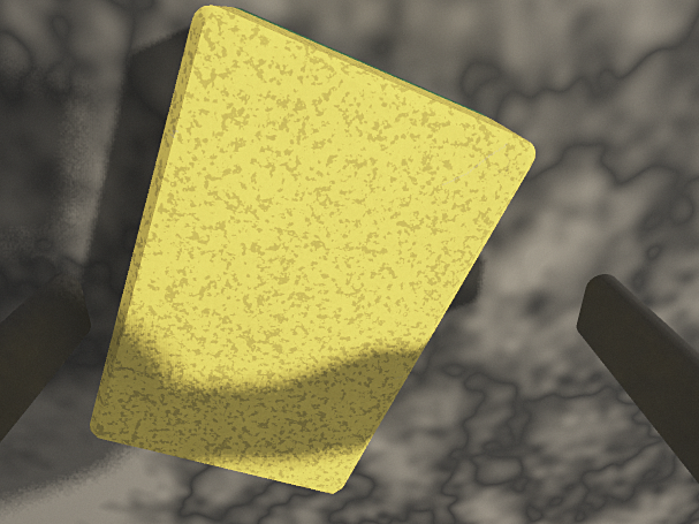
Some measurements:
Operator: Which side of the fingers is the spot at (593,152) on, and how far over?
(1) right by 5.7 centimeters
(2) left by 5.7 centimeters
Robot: 1
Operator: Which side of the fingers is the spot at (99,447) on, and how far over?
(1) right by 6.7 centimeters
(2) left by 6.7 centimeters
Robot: 2
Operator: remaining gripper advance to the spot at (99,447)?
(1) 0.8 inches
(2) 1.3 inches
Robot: 1
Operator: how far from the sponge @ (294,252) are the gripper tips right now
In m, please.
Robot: 0.017 meters
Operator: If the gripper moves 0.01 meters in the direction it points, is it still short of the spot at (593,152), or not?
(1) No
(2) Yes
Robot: 2
